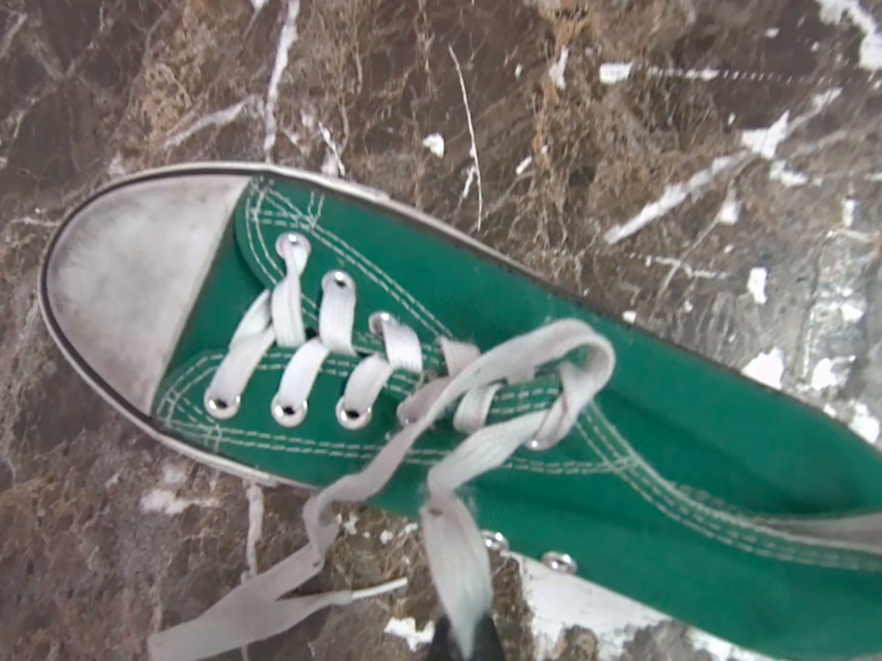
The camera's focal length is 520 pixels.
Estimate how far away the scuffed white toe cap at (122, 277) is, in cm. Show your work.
True size ≈ 5.9 cm
Opposite edges: (82, 372), (165, 176)
Size in the image = sqrt((165 - 82)^2 + (372 - 176)^2) = 213 px
Depth = focal length * true size / size in the image = 520 * 5.9 / 213 = 14.4 cm
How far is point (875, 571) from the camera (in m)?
0.111
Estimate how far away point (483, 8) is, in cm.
19.3
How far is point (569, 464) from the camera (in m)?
0.131
